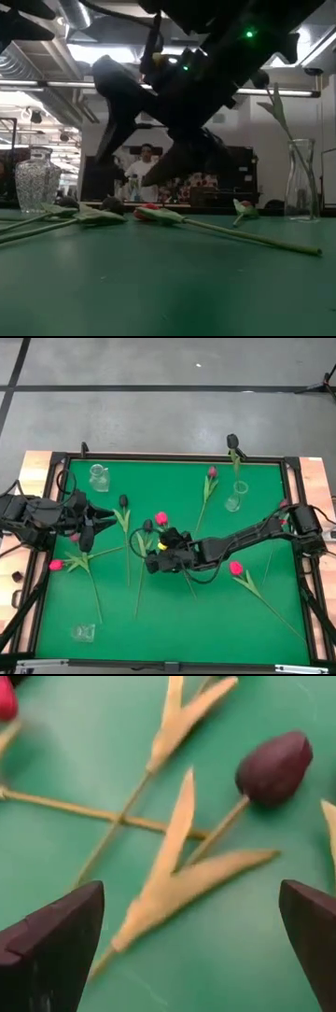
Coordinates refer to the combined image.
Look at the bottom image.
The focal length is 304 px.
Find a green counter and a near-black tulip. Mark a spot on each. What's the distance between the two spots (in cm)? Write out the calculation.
Green counter: at (243, 955), depth: about 14.8 cm
Near-black tulip: at (274, 767), depth: about 15.9 cm
Gap in the image plane: about 9.7 cm
Depth gap = 15.9 - 14.8 = 1.1 cm
Straight-line distance = sqrt(gap in the image plane^2 + depth gap^2) = sqrt(9.7^2 + 1.1^2) = 9.8 cm
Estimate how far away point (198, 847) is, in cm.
18.3
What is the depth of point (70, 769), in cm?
25.7
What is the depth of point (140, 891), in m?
0.183
